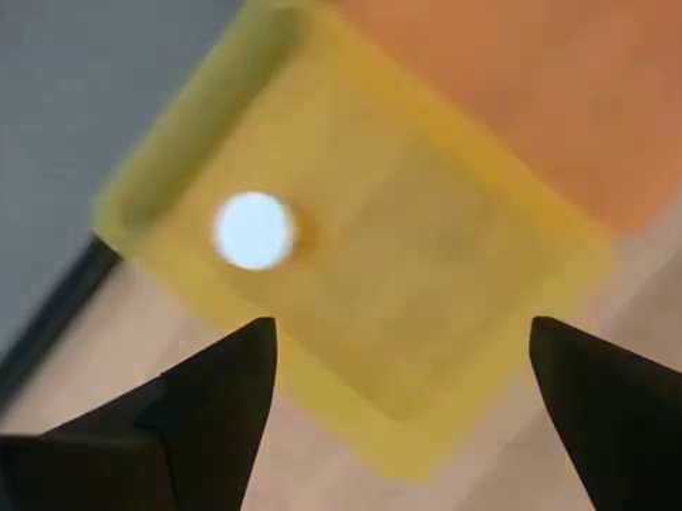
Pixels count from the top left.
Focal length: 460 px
Can you tell whether the bottle is broader than 7 centimetres?
nope
Length of the straight line joining the bottle at [256, 232] and the yellow tray at [375, 270]? Answer in centimeters. Number only.
9.6
